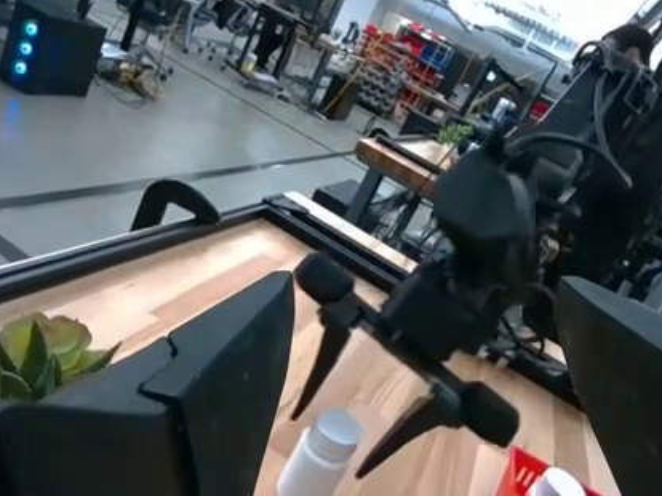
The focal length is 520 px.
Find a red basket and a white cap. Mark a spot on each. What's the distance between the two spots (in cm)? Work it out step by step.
Red basket: at (522, 471), depth ≈ 45.0 cm
White cap: at (334, 434), depth ≈ 35.3 cm
Offset in the image plane ≈ 17.1 cm
Depth offset = 45.0 − 35.3 = 9.7 cm
Total distance = √(offset in the image plane² + depth offset²) = √(17.1² + 9.7²) = 19.7 cm
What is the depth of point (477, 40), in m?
4.865
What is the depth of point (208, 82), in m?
5.266
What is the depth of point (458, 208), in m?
0.319
